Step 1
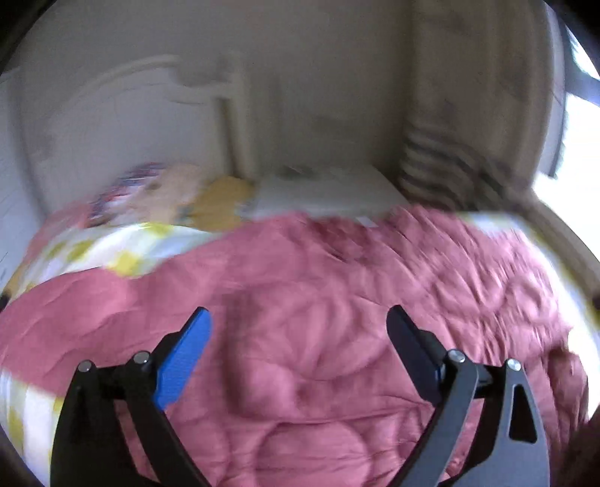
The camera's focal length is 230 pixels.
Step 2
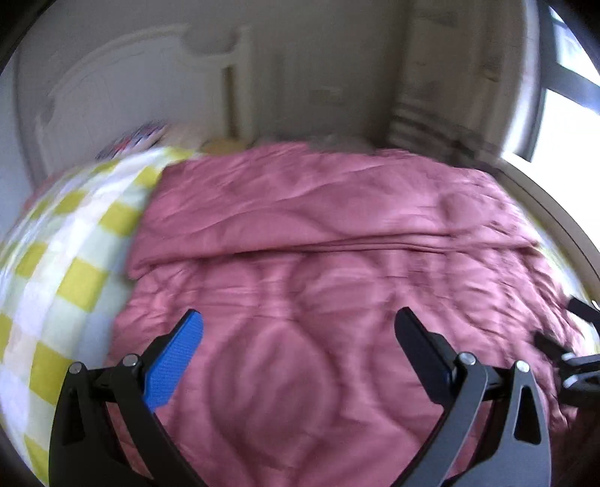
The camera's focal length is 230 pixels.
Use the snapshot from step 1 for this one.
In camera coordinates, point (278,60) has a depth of 72.3 cm.
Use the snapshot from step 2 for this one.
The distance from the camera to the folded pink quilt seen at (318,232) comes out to 18.6 cm.
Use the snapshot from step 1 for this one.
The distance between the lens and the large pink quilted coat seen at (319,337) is 17.8 cm.
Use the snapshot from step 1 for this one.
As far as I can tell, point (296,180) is 91.4 cm from the camera.
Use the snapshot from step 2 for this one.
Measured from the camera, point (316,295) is 16.0 cm away.
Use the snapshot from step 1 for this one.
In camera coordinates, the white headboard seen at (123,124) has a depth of 75.1 cm.
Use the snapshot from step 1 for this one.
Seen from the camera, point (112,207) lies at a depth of 59.6 cm.
